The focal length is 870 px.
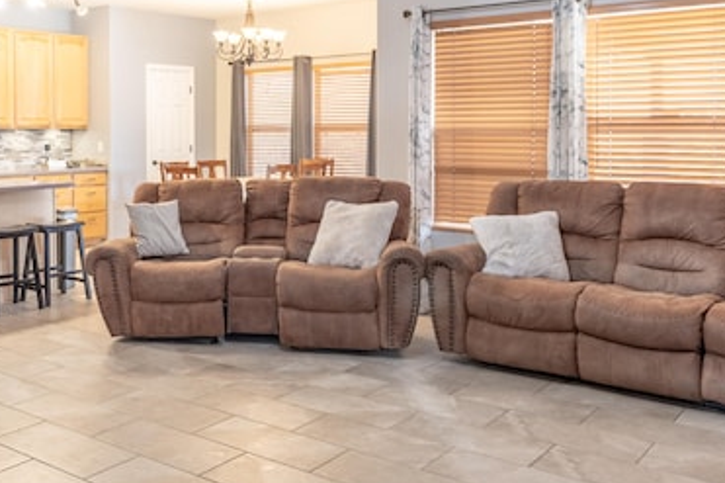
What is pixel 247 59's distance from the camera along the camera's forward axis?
26.8ft

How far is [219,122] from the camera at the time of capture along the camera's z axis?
10.7 meters

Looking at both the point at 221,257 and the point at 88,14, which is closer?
the point at 221,257

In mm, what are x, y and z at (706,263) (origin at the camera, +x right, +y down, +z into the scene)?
(1829, 114, 4779)

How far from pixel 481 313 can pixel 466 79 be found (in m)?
2.02

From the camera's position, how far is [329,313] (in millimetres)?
5211

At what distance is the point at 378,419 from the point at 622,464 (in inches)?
42.8

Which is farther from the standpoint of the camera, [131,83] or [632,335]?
[131,83]

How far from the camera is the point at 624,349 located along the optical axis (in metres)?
4.48

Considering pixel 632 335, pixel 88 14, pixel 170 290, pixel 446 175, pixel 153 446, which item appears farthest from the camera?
pixel 88 14

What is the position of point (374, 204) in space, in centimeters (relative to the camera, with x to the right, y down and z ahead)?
(7, -24, 569)

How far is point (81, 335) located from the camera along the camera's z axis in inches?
223

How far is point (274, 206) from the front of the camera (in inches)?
241

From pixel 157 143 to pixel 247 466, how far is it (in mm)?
7016

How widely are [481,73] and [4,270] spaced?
13.3ft

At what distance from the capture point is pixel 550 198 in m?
5.32

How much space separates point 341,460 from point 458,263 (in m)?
1.76

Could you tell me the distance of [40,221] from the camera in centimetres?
702

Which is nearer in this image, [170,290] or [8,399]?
[8,399]

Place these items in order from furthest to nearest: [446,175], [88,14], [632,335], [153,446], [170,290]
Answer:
1. [88,14]
2. [446,175]
3. [170,290]
4. [632,335]
5. [153,446]

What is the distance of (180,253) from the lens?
585 centimetres

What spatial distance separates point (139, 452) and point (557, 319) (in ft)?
7.53

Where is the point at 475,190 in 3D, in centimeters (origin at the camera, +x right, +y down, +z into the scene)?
(80, -36, 624)
